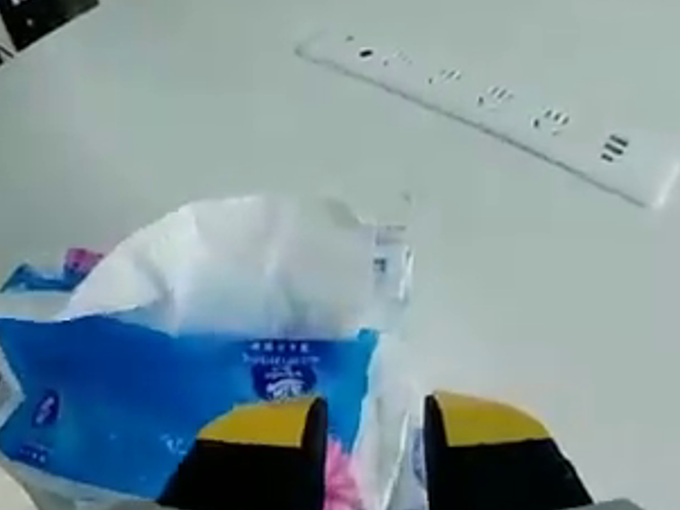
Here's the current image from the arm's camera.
**depth of the surface at <410, 362>
Report lengths in centimetres. No need to be exact.**
19

**between the surface at <658, 71> and the surface at <25, 93> which is further from camera**
surface at <25, 93>

**Camera distance of the surface at <242, 129>, in centimetres? No need to be exact.**
32

**Say the depth of the surface at <288, 271>. Report lengths in centimetres. No need to be exact.**
15

**Figure out whether the surface at <502, 251> or the surface at <638, 68> is nearer the camera.**
surface at <502, 251>

